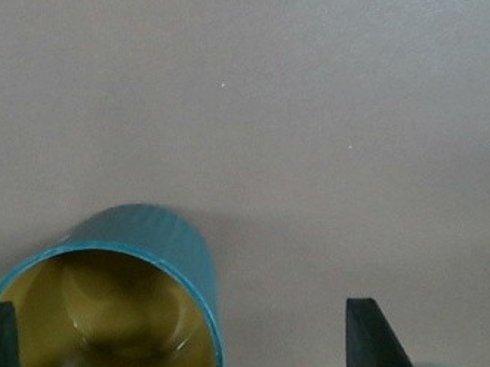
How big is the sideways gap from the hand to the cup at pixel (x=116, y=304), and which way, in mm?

From here, 36 mm left.

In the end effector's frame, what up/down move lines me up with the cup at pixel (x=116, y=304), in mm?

The gripper should go 45 mm down.

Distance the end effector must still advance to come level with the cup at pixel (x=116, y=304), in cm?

About 9.6 cm along the axis.

